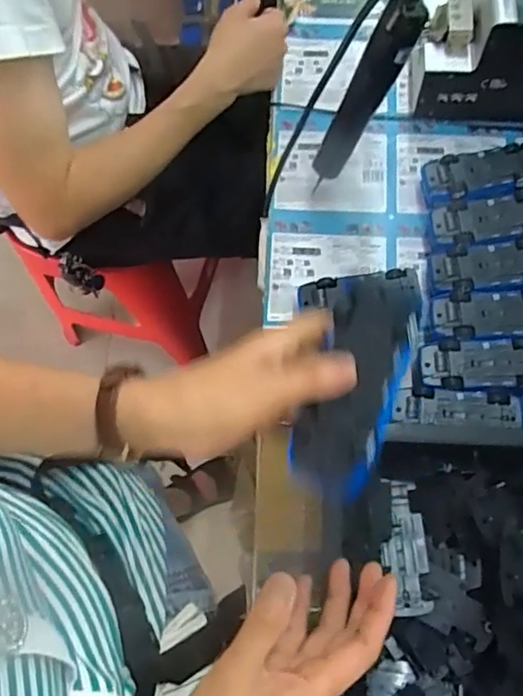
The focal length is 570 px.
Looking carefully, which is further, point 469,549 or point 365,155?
point 365,155

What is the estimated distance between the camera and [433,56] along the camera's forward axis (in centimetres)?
65.4

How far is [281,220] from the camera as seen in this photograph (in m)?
0.676

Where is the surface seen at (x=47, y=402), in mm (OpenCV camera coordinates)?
(-125, 32, 341)

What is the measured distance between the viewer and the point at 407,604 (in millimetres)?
475

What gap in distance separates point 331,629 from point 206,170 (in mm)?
695

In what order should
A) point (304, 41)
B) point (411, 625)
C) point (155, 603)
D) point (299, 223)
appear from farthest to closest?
point (304, 41) → point (299, 223) → point (411, 625) → point (155, 603)

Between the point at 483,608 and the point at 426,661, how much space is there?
0.228 feet

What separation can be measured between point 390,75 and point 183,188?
383 millimetres

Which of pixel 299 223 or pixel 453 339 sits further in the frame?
pixel 299 223

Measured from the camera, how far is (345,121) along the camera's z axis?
587mm

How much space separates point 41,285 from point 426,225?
2.210 feet

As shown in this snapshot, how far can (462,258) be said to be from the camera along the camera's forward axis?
2.009 ft

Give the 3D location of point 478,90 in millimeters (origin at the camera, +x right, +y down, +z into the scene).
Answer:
(257, -305, 659)

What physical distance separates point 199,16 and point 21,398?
1.170 metres

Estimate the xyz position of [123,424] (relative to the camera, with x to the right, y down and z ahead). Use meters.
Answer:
(-0.079, 0.044, 0.331)

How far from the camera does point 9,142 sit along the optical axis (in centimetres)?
58.9

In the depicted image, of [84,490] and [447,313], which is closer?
[84,490]

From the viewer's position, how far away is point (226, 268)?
1200 mm

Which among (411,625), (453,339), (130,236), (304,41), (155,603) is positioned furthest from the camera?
(130,236)

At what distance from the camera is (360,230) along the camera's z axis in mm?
672

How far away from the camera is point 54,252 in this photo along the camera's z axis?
0.830 meters

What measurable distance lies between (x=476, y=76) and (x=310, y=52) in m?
0.223
